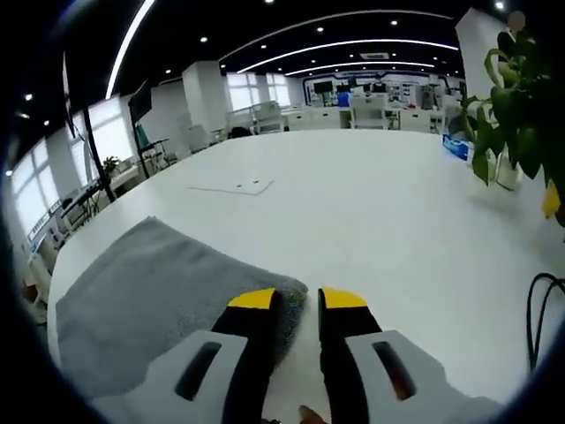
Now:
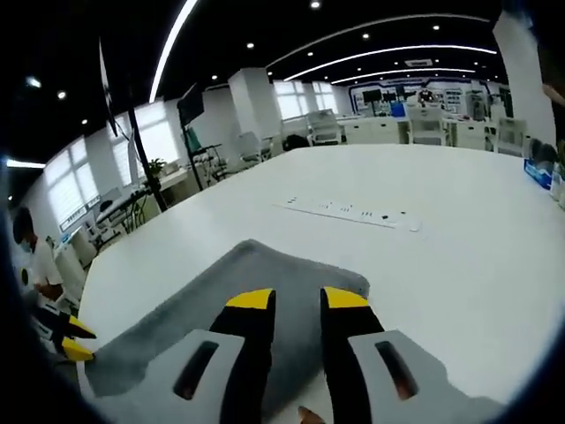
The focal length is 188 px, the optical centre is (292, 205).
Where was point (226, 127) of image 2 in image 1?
[177, 121]
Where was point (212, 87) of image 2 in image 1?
[166, 81]
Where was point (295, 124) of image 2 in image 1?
[242, 116]
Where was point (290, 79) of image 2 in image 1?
[242, 71]
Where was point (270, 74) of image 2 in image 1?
[223, 67]
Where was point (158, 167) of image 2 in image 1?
[113, 165]
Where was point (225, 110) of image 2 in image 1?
[177, 104]
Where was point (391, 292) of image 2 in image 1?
[209, 233]
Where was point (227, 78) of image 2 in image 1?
[181, 71]
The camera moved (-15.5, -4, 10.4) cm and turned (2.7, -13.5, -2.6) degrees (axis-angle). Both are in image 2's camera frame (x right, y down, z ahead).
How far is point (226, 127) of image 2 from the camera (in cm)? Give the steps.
Same point in image 1: (177, 121)
Lens distortion: too large to triangulate
Depth by eye ≈ 463.0 cm
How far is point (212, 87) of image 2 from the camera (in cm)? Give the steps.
Same point in image 1: (166, 81)
Lens distortion: too large to triangulate
Depth by eye ≈ 424.9 cm
